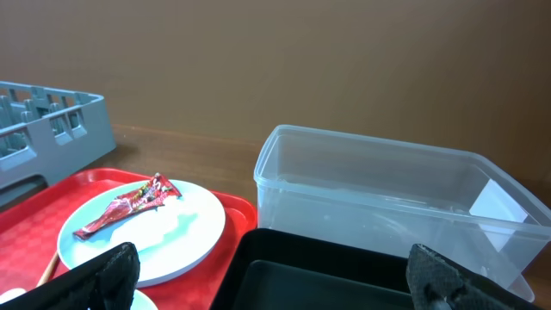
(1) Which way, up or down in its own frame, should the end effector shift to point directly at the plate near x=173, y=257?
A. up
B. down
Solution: B.
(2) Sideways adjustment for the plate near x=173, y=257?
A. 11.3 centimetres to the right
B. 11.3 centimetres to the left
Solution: B.
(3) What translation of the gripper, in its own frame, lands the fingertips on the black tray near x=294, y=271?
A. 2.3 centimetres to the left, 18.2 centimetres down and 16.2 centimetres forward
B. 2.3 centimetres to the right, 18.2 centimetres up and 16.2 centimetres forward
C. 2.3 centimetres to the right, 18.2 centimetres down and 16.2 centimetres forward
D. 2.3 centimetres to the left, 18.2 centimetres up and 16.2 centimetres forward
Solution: C.
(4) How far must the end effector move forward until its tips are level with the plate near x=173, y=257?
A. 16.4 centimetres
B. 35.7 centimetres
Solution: A.
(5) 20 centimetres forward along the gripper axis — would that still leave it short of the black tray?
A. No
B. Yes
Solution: A.
